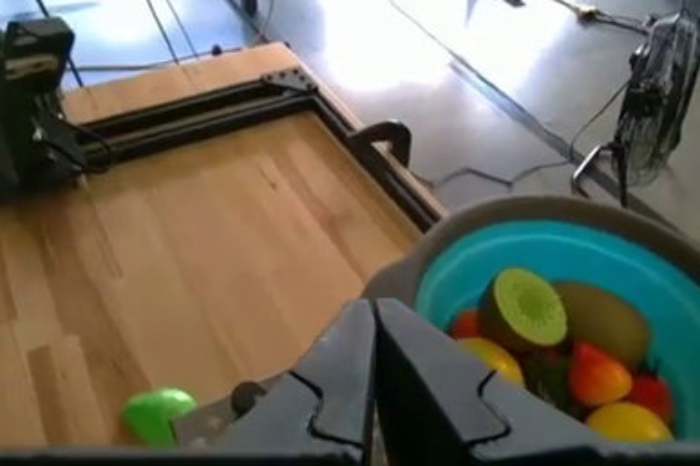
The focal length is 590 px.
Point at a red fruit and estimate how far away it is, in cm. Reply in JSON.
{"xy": [599, 382], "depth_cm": 32.0}
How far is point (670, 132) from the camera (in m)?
1.884
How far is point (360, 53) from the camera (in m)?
2.642
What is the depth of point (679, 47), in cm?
173.8
